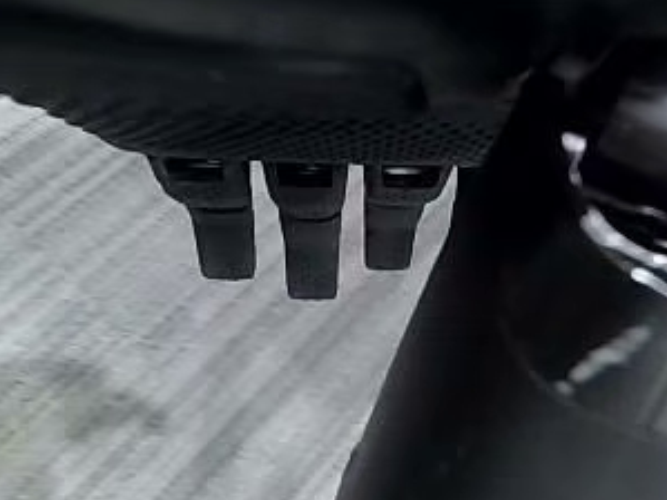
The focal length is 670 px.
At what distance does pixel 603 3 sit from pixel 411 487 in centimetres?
4.7

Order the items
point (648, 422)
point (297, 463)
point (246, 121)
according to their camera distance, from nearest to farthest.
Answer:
point (648, 422) → point (246, 121) → point (297, 463)

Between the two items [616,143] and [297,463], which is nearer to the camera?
[616,143]

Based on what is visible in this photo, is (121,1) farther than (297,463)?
No

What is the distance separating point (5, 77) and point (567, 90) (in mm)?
53

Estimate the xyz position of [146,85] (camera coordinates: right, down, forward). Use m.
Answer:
(-0.017, -0.015, 0.066)

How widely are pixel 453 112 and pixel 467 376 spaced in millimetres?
28

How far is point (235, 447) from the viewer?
646mm

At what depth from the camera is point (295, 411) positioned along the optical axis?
2.243 feet

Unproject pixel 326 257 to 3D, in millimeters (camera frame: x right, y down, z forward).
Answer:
(-1, 3, 195)

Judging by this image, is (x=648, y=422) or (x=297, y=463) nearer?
(x=648, y=422)

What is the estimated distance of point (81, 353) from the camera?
0.590 m

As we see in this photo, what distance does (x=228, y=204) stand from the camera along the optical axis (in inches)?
5.95

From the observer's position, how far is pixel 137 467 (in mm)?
600

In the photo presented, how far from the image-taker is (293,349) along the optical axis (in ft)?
2.263

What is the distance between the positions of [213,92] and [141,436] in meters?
0.589

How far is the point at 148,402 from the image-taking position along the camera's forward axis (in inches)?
24.05

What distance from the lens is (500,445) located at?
0.060m

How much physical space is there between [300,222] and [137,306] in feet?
1.571

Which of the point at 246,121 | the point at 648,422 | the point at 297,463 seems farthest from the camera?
the point at 297,463

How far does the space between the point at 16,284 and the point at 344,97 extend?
1.863 feet

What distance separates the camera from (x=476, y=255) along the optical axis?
6.4 cm

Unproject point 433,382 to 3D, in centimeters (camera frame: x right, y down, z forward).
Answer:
(1.0, 1.3, 6.6)
